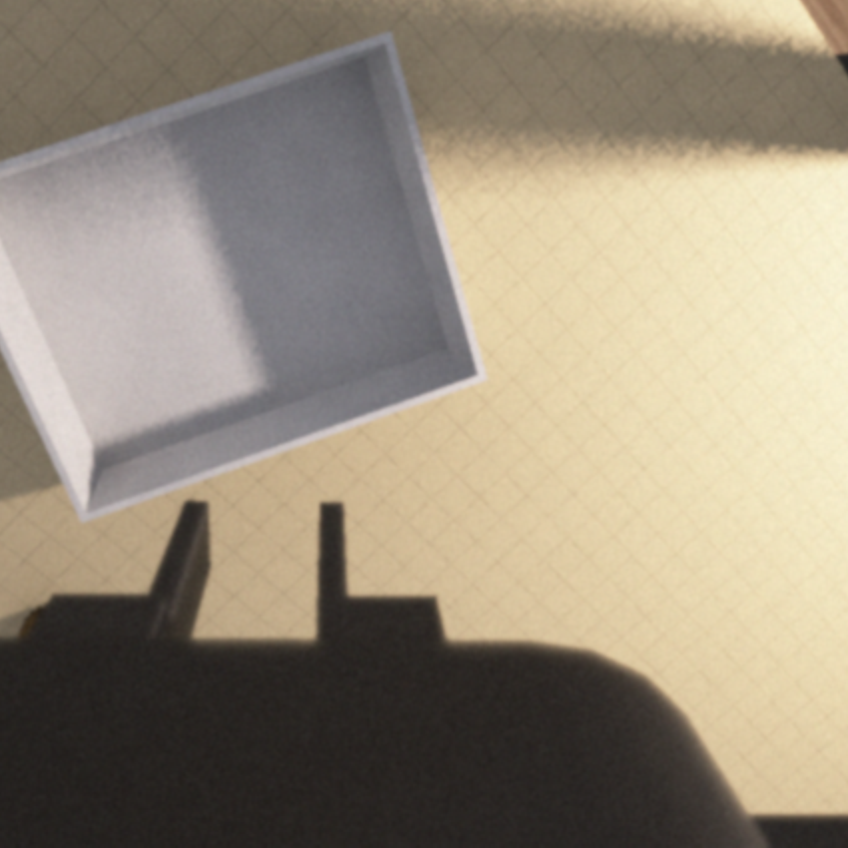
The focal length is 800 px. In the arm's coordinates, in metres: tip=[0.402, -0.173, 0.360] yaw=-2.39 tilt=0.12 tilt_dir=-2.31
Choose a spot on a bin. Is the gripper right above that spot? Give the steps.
Bin: pixel (218, 276)
Spot straight below the gripper: (238, 269)
Offset right in the picture: about -0.011 m
Offset up in the picture: about -0.003 m
Picture right, in the arm's axes = (cos(yaw), sin(yaw)) = (cos(-2.39), sin(-2.39)) = (-0.731, -0.683)
Picture up, in the arm's axes = (-sin(yaw), cos(yaw)) = (0.683, -0.731)
Move = offset right * picture right + offset up * picture up = -0.011 * (-0.731, -0.683) + (-0.003) * (0.683, -0.731) = (0.006, 0.010) m
Target = tip + move = (0.402, -0.173) + (0.006, 0.010) = (0.408, -0.163) m
Distance to move = sqrt(0.006^2 + 0.010^2) = 0.012 m
Lined up (within 0.02 m)? 0.012 < 0.02, so yes
